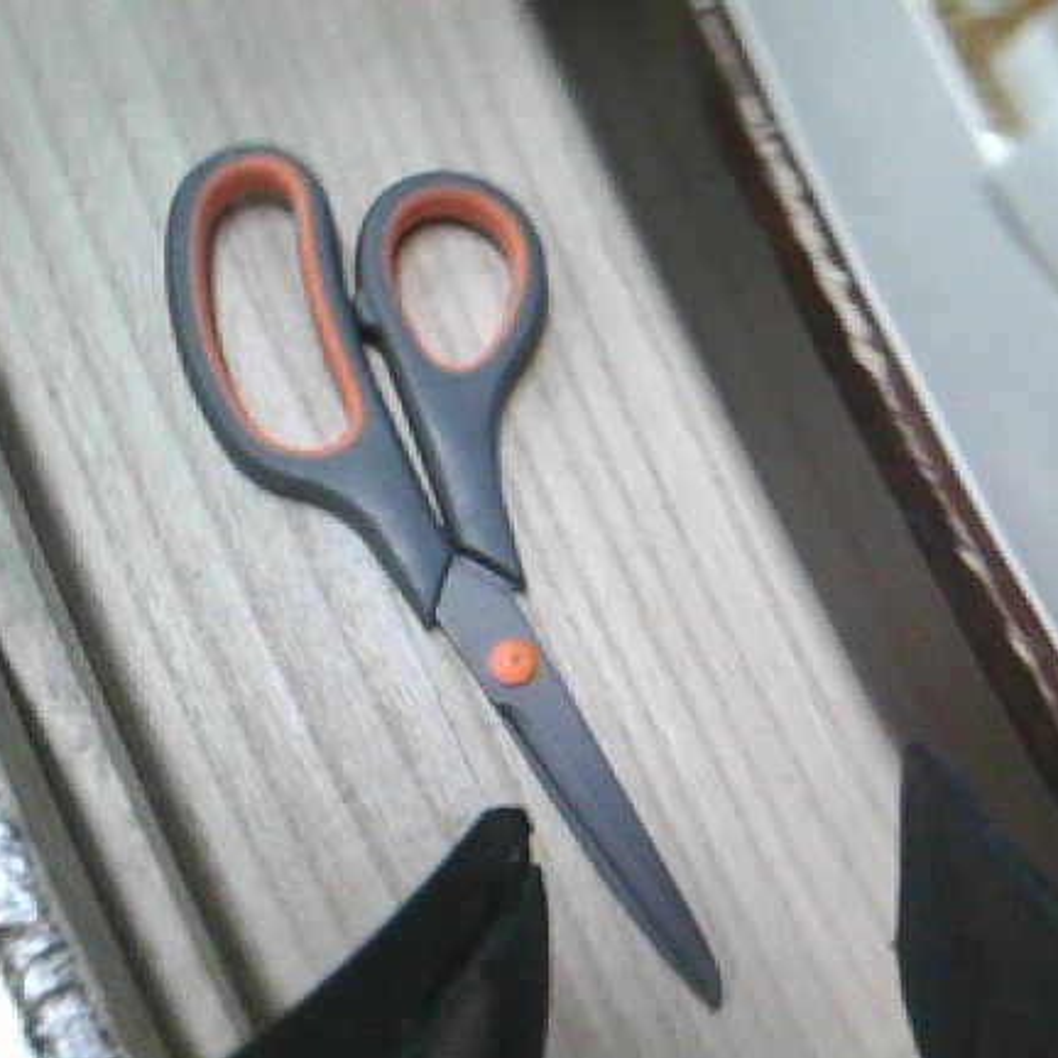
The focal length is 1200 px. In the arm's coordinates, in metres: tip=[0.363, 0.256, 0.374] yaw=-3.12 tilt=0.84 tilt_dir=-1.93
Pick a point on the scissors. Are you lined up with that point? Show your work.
Scissors: pixel (456, 574)
Spot straight below the gripper: (470, 986)
Offset right in the image ≈ -0.010 m
Offset up in the image ≈ 0.078 m
Image right, in the arm's axes = (cos(yaw), sin(yaw)) = (cos(-3.12), sin(-3.12)) = (-1.000, -0.022)
Image up, in the arm's axes = (-sin(yaw), cos(yaw)) = (0.022, -1.000)
Move = offset right × image right + offset up × image up = -0.010 × (-1.000, -0.022) + 0.078 × (0.022, -1.000) = (0.012, -0.078) m
Target = tip + move = (0.363, 0.256) + (0.012, -0.078) = (0.375, 0.178) m
Distance to move = √(0.012² + (-0.078)²) = 0.079 m
Lined up (within 0.02 m)? 0.079 ≥ 0.02, so no
